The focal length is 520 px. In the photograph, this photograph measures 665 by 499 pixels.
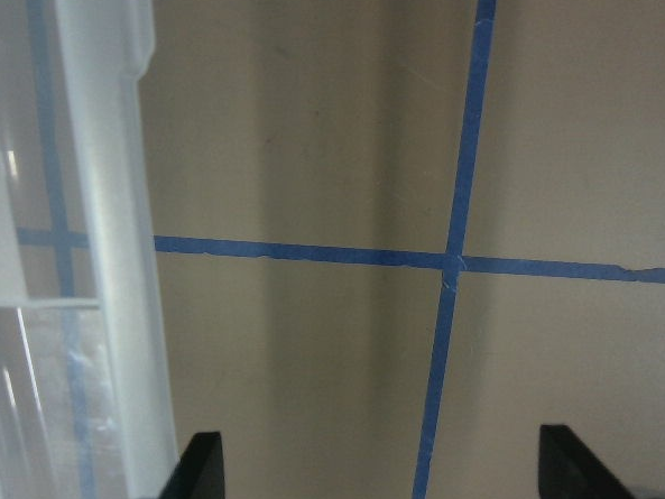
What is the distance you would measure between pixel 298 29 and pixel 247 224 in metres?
0.113

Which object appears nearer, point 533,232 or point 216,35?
point 216,35

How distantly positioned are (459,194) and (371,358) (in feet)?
0.391

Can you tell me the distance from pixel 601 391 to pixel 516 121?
191 mm

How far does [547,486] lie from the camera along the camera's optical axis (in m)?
0.138

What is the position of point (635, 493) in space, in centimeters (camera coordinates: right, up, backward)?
(21.8, -17.6, -37.0)

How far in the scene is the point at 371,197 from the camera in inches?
12.08

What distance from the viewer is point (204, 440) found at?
0.139 metres

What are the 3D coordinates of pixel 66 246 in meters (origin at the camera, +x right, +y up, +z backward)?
(-0.161, 0.002, -0.318)

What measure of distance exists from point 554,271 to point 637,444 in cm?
14.8

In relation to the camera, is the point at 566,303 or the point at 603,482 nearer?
the point at 603,482

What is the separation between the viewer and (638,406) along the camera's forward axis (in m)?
0.348

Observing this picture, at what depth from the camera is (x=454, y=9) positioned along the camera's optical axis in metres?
0.275

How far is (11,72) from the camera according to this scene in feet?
0.942

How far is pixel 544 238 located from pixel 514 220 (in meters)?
0.022

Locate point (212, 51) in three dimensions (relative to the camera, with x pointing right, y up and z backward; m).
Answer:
(-0.065, 0.107, -0.283)

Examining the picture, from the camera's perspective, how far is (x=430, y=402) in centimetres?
34.9

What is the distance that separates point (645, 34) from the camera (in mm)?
276

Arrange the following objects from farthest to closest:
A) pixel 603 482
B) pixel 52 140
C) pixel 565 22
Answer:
pixel 52 140 > pixel 565 22 > pixel 603 482

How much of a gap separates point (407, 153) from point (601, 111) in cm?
11.0

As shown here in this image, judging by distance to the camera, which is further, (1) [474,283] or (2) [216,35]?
(1) [474,283]

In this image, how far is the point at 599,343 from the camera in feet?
1.094

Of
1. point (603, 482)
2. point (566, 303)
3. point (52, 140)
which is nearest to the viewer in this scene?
point (603, 482)
